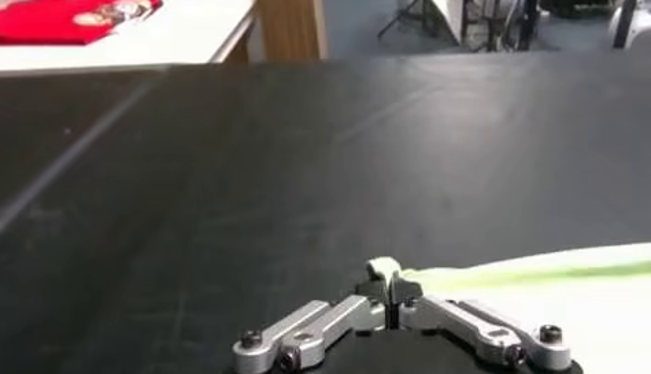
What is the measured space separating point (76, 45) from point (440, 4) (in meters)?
2.737

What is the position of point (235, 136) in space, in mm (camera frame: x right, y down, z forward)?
(-74, -42, 381)

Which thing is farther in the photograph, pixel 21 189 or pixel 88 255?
pixel 21 189

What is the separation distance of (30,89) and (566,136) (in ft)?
1.747

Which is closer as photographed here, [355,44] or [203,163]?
[203,163]

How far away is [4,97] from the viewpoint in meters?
0.493

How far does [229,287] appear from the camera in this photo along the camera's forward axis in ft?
0.794

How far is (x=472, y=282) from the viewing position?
9.63 inches

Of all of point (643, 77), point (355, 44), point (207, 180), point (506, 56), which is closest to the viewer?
point (207, 180)

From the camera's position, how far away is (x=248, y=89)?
1.505 feet

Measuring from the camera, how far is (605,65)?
17.40 inches

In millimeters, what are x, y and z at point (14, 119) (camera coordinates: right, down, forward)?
(-287, -62, 444)

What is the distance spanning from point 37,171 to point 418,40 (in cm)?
310.7

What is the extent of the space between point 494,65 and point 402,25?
10.762ft

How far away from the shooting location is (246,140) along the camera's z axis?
1.224 feet

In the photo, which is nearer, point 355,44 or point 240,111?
point 240,111

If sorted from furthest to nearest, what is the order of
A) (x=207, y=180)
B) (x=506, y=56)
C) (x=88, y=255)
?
(x=506, y=56)
(x=207, y=180)
(x=88, y=255)

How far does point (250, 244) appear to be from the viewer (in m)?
0.269

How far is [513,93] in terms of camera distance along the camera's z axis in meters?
0.405

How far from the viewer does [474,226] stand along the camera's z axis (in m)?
0.262

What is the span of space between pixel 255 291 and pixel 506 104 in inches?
10.97

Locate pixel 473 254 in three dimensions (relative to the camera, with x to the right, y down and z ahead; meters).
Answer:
(0.082, 0.037, 0.244)

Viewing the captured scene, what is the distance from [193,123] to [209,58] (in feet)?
0.794
